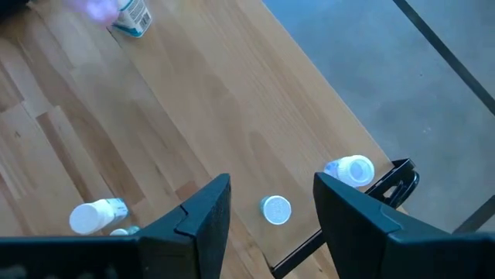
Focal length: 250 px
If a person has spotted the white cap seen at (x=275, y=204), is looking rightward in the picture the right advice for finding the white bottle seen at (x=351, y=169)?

yes

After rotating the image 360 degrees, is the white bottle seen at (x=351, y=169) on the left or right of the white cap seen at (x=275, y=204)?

right

